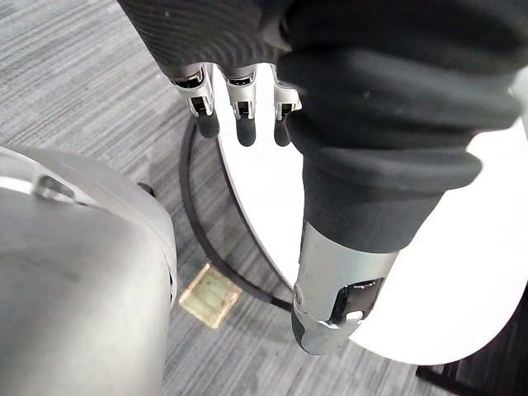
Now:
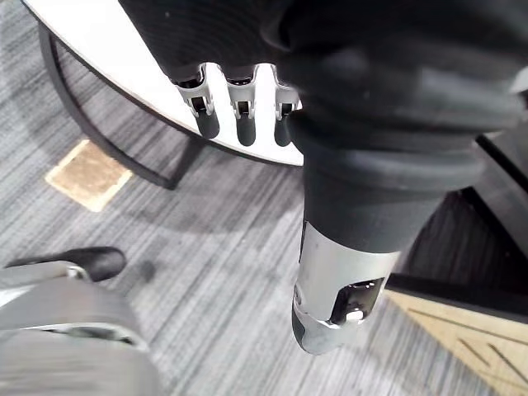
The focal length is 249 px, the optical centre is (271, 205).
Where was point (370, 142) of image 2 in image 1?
on the gripper
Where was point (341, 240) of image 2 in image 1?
on the gripper
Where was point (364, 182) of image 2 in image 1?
on the gripper
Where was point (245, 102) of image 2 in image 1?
on the gripper
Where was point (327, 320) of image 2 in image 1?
on the gripper
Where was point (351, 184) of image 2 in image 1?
on the gripper
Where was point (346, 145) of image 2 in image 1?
on the gripper
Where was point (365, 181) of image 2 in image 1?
on the gripper
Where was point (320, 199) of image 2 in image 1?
on the gripper
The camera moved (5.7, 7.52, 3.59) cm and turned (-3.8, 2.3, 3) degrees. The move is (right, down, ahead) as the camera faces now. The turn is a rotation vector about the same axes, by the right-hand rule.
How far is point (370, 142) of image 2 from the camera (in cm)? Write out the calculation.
In image 1: it moves with the camera, so can't triangulate
Depth by eye ≈ 6.0 cm
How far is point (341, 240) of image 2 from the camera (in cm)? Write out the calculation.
In image 1: it moves with the camera, so can't triangulate
Depth by eye ≈ 8.0 cm
